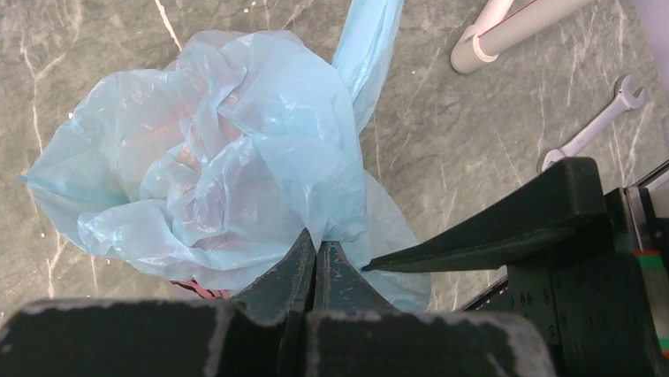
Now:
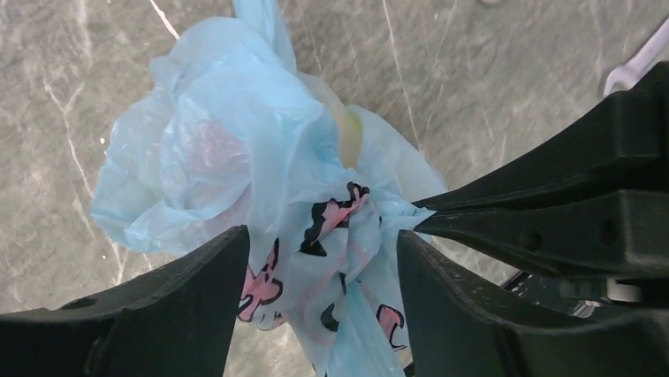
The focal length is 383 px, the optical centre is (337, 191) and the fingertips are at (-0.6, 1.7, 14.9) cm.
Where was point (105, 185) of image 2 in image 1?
[57, 150]
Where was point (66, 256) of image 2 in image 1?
out of view
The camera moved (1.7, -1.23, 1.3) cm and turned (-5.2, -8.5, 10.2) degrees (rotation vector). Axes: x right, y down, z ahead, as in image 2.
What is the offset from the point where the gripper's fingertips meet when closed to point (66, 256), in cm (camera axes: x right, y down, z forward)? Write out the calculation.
Same point in image 1: out of view, so can't triangulate
Depth by eye ≈ 30.5 cm
Right of the camera ≈ -21.9 cm
Down from the camera ≈ 5.2 cm
Offset = (right, down, depth) − fingertips = (-21.9, 5.2, 30.5) − (-0.6, 1.7, 14.9) = (-21.3, 3.5, 15.6) cm
If I closed now, would that point be between the fingertips? no
